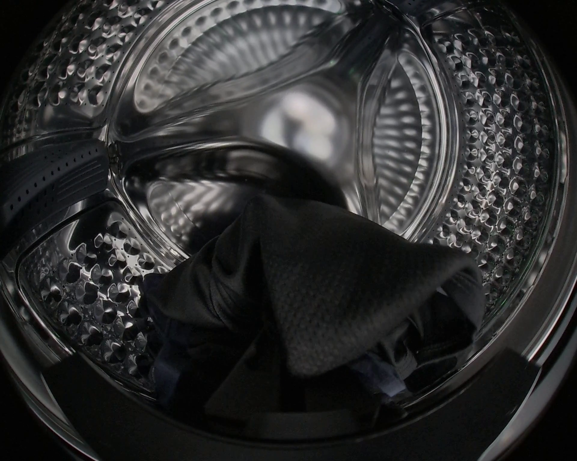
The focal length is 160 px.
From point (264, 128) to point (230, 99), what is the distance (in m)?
0.043

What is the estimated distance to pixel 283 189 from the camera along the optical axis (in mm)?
166

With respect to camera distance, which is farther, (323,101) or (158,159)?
(158,159)

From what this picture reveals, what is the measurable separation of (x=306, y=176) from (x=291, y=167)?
1.8 centimetres

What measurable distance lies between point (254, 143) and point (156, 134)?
118 mm

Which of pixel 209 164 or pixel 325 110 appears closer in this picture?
pixel 325 110

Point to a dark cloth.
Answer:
[337,283]

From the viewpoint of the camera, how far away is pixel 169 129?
4.91 inches

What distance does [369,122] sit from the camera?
0.420 feet

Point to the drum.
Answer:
(493,150)

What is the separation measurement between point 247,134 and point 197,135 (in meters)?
0.054

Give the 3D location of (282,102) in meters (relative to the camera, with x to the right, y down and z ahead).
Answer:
(-0.006, -0.113, 0.114)

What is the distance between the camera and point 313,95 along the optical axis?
0.112 meters

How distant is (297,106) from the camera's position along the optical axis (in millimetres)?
117

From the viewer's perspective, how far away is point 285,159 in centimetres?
15.0

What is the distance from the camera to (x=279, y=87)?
0.346 ft

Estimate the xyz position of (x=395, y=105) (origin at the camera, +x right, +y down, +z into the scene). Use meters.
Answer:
(0.118, -0.137, 0.121)

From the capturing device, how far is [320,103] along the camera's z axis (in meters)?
0.116

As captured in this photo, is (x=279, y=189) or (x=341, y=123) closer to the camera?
(x=341, y=123)
